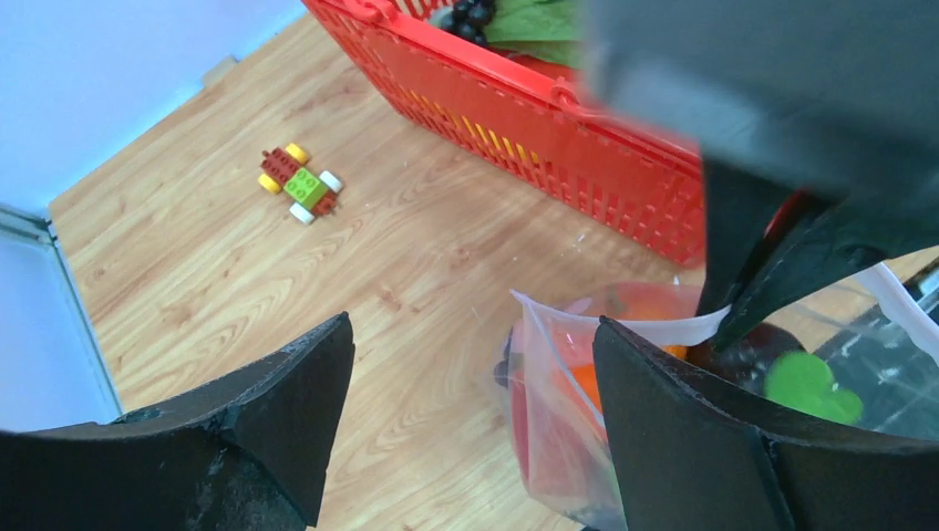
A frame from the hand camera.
Input: Give the along-axis distance from the fingertip plane to the red basket at (494, 102).
1. 0.444 m 2. 0.235 m
Output: 2
Input: Is the red basket at (494, 102) to the gripper's left or to its right?
1. right 2. left
Output: 1
